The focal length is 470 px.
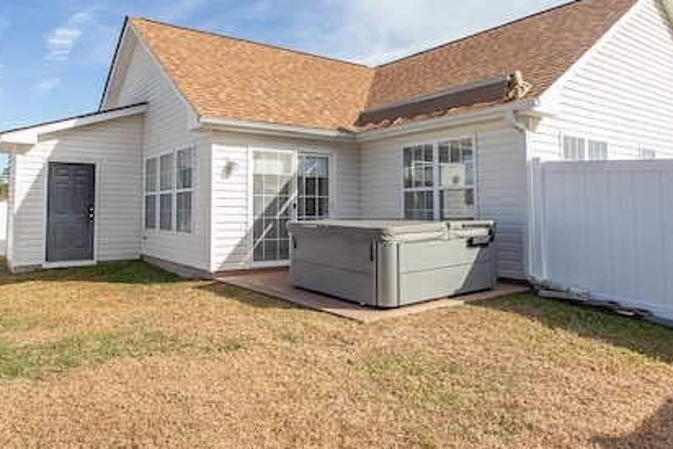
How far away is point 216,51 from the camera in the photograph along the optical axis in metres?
10.9

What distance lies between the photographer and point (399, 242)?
5950mm

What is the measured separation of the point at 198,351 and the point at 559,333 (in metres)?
3.74

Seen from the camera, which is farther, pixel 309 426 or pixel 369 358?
pixel 369 358

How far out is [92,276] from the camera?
9327 millimetres

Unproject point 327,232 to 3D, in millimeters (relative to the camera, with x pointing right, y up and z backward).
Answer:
(-134, -94, -6632)

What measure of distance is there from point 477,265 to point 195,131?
5.53 metres

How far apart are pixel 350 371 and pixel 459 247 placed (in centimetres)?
311

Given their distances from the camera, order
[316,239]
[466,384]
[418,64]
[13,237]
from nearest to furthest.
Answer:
[466,384] < [316,239] < [13,237] < [418,64]

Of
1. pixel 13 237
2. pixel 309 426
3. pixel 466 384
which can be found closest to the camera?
pixel 309 426

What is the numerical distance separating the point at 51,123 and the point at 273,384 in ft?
29.1

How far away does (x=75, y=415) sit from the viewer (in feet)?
11.0

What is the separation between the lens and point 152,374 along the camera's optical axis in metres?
4.10

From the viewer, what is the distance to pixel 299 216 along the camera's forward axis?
9.78m

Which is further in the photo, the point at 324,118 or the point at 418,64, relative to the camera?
the point at 418,64

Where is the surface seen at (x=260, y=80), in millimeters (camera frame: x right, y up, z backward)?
(-1746, 3304, -10351)

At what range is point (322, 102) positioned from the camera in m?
10.7

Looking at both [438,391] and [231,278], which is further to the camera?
[231,278]

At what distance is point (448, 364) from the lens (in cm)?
424

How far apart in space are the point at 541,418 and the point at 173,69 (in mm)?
8782

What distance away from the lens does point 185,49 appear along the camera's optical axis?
1029 centimetres

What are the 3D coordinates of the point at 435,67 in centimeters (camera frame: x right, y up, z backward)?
(243, 388, -1118)

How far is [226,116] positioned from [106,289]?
361cm
